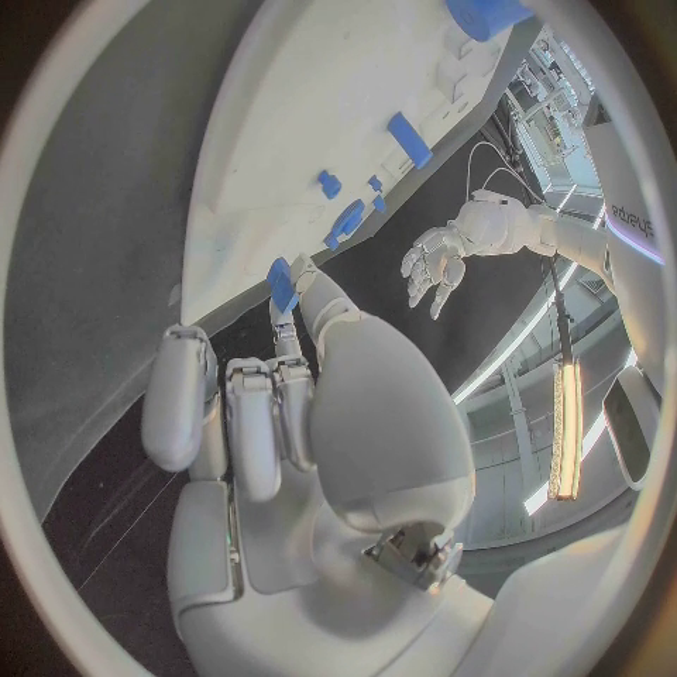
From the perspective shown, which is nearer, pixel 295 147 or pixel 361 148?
pixel 295 147

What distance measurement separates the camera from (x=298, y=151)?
0.078 meters

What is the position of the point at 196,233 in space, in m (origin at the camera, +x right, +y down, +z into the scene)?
(-0.074, -0.046, 0.083)

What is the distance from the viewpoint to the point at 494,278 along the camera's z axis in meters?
0.991

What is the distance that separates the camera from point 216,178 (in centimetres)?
6.0

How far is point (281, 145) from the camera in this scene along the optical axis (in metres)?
0.067

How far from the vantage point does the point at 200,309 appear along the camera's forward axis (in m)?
0.155

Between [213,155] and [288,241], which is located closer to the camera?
[213,155]

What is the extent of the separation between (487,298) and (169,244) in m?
1.515

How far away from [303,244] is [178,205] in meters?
0.202

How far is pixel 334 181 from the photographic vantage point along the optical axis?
111 millimetres

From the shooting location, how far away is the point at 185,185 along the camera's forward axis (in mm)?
60

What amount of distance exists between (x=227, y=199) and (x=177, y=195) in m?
0.026

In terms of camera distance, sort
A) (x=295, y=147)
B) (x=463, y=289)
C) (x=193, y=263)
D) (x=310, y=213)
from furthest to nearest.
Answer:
(x=463, y=289), (x=310, y=213), (x=193, y=263), (x=295, y=147)

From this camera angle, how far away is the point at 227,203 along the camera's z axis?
0.234 ft

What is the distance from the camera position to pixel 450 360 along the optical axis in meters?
1.237

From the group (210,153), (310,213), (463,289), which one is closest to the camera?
(210,153)

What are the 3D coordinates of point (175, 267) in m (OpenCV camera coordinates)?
(-0.098, -0.036, 0.092)

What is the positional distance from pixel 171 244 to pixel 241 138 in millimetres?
64

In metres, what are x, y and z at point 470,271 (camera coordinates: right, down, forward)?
(0.892, -0.345, 1.014)

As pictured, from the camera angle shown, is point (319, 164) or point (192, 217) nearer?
point (192, 217)

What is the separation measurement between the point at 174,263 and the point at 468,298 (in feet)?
4.667

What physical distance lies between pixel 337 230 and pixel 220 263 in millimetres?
200
